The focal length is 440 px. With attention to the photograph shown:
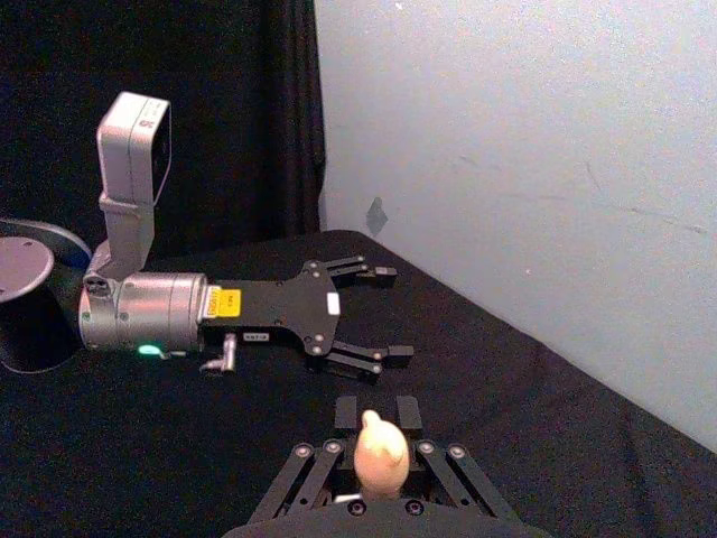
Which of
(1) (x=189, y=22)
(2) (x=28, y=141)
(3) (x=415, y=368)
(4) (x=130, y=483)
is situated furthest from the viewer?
(1) (x=189, y=22)

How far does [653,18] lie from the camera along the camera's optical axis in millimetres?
351

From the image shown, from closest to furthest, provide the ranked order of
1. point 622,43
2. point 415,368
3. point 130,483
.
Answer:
point 130,483 < point 622,43 < point 415,368

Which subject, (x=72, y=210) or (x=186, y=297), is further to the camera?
(x=72, y=210)

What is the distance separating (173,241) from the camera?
0.874m

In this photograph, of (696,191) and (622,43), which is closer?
(696,191)

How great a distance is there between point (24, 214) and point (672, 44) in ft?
2.965

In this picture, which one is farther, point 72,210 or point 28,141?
point 72,210

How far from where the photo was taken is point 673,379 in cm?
39.2

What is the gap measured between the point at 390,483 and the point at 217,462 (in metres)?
0.276

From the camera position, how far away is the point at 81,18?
0.686 m

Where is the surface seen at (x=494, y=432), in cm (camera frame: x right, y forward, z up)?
(12.2, 38.7, -14.3)

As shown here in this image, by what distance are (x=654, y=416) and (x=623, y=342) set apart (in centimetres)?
7.0

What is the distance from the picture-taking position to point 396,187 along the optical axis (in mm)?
720

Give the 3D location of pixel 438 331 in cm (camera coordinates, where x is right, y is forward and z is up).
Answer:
(10.0, 53.4, -7.5)

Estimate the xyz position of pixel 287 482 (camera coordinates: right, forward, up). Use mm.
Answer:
(-18, 116, -57)

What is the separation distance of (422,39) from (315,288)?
0.428m

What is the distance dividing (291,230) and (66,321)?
0.679 m

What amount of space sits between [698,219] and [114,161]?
415mm

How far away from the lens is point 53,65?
68.9 cm

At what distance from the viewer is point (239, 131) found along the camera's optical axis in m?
0.866

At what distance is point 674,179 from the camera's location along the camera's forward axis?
1.182 feet

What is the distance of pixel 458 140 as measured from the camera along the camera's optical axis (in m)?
0.571
